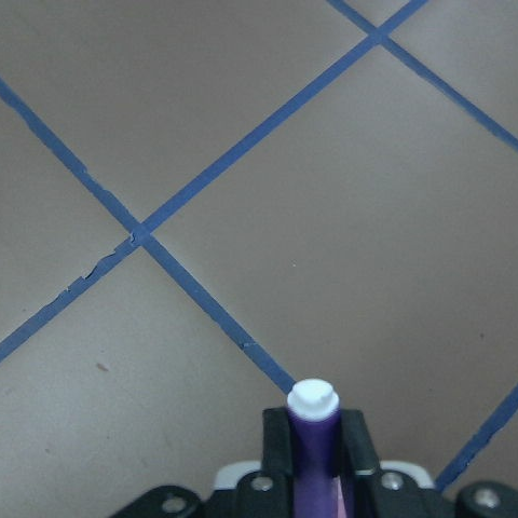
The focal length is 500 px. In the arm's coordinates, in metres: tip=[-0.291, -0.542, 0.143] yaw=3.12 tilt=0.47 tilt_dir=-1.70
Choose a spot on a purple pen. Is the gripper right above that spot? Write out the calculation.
Purple pen: at (313, 451)
Going straight down, the gripper lands at: (312, 440)
Gap right in the image ≈ -0.002 m
Gap up in the image ≈ -0.004 m
Image right, in the arm's axes = (cos(yaw), sin(yaw)) = (cos(3.12), sin(3.12)) = (-1.000, 0.022)
Image up, in the arm's axes = (-sin(yaw), cos(yaw)) = (-0.022, -1.000)
Move = gap right · image right + gap up · image up = -0.002 · (-1.000, 0.022) + (-0.004) · (-0.022, -1.000) = (0.002, 0.004) m
Goal = tip + move = (-0.291, -0.542) + (0.002, 0.004) = (-0.289, -0.538) m
Length of the move = √(0.002² + 0.004²) = 0.004 m
Lined up (within 0.02 m)? 0.004 < 0.02, so yes
